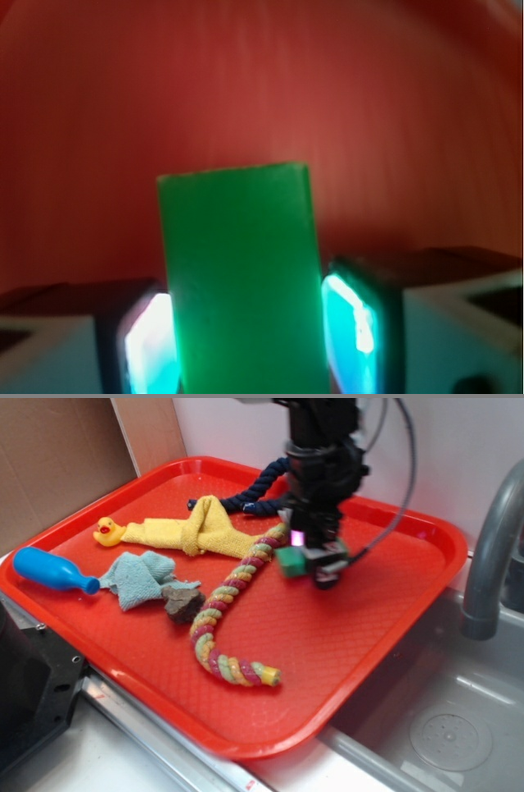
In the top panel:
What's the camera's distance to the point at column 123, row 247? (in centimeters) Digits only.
9.6
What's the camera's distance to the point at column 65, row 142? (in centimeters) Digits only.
9.5
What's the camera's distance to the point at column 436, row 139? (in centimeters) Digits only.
9.4
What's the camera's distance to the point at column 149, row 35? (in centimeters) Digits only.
9.5
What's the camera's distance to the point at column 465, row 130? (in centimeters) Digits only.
9.3
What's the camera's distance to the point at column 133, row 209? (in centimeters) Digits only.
9.5
